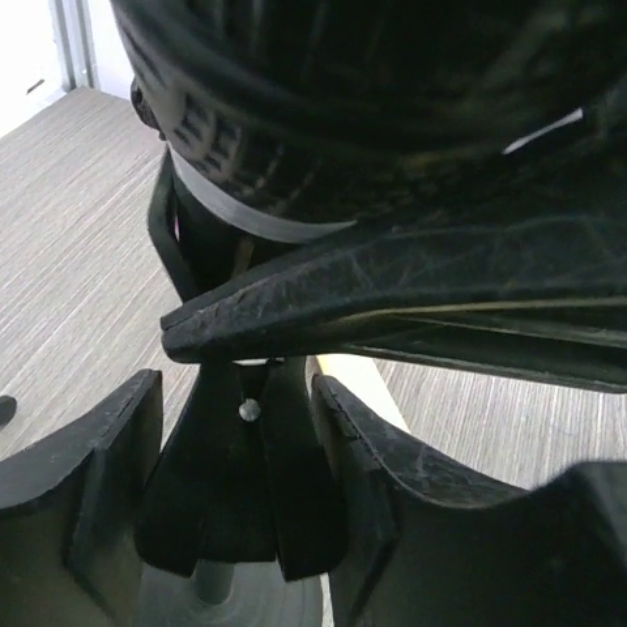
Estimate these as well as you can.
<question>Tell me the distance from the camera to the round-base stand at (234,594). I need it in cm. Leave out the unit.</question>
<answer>26.6</answer>
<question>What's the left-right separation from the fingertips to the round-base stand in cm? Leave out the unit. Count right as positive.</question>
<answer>-0.2</answer>
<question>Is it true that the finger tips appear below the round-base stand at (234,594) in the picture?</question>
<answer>no</answer>
